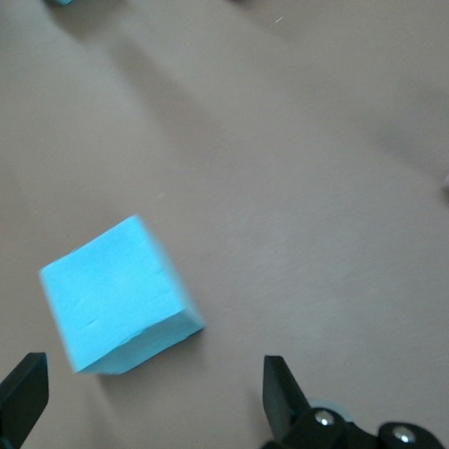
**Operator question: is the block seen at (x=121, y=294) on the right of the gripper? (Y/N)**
N.

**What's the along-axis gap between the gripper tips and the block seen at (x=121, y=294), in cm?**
2.1

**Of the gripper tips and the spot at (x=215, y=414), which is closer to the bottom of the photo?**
The spot at (x=215, y=414).

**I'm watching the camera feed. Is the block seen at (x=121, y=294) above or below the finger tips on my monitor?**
Above.

